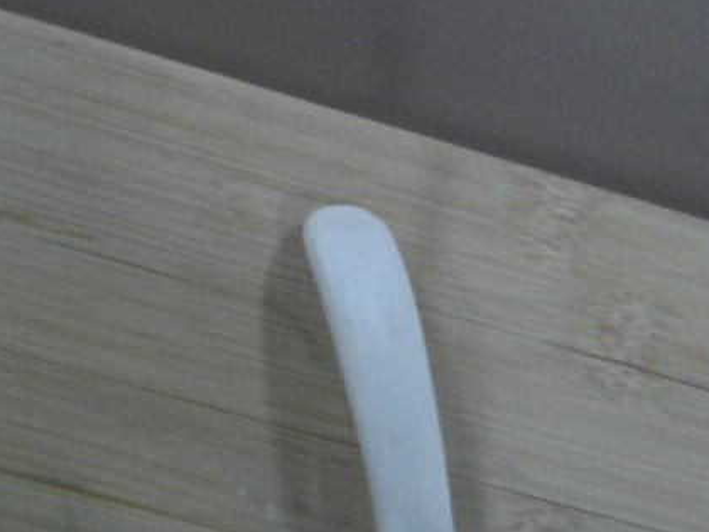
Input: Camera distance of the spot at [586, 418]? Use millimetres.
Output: 164 mm
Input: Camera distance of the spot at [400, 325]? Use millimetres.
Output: 151 mm
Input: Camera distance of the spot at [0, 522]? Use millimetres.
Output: 147 mm
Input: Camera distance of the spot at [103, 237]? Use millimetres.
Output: 150 mm
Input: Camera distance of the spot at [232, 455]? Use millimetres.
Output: 153 mm
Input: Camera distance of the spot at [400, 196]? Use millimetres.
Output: 159 mm
